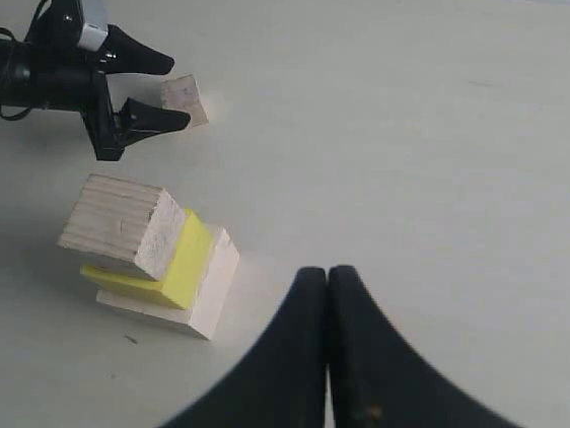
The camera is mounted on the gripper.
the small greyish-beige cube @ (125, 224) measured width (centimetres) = 6.7
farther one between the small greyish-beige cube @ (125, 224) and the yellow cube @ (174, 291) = yellow cube
